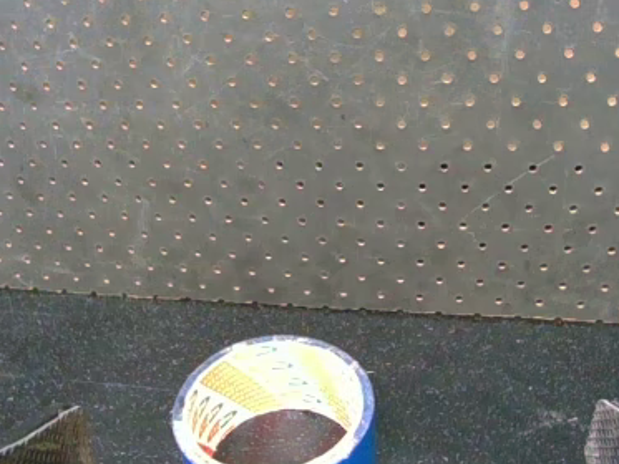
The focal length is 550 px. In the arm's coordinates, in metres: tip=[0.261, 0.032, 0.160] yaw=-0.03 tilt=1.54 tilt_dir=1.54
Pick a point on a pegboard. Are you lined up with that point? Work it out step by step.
Pegboard: at (535, 130)
Where the gripper would land if lowered straight down: below the picture
Error right in the picture ~ 0.106 m
Error up in the picture ~ 0.232 m
Picture right, in the arm's axes = (cos(yaw), sin(yaw)) = (cos(-0.03), sin(-0.03)) = (1.000, -0.030)
Picture up, in the arm's axes = (-sin(yaw), cos(yaw)) = (0.030, 1.000)
Move = error right * picture right + error up * picture up = 0.106 * (1.000, -0.030) + 0.232 * (0.030, 1.000) = (0.113, 0.229) m
Goal = tip + move = (0.261, 0.032) + (0.113, 0.229) = (0.374, 0.261) m
Length of the move = sqrt(0.113**2 + 0.229**2) = 0.255 m
Lined up (within 0.02 m)? 0.255 >= 0.02, so no
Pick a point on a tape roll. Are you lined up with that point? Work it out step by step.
Tape roll: at (272, 411)
Where the gripper would land if lowered straight down: below the picture
Error right in the picture ~ -0.048 m
Error up in the picture ~ 0.146 m
Picture right, in the arm's axes = (cos(yaw), sin(yaw)) = (cos(-0.03), sin(-0.03)) = (1.000, -0.030)
Picture up, in the arm's axes = (-sin(yaw), cos(yaw)) = (0.030, 1.000)
Move = error right * picture right + error up * picture up = -0.048 * (1.000, -0.030) + 0.146 * (0.030, 1.000) = (-0.044, 0.147) m
Goal = tip + move = (0.261, 0.032) + (-0.044, 0.147) = (0.217, 0.179) m
Length of the move = sqrt((-0.044)**2 + 0.147**2) = 0.153 m
Lined up (within 0.02 m)? 0.153 >= 0.02, so no
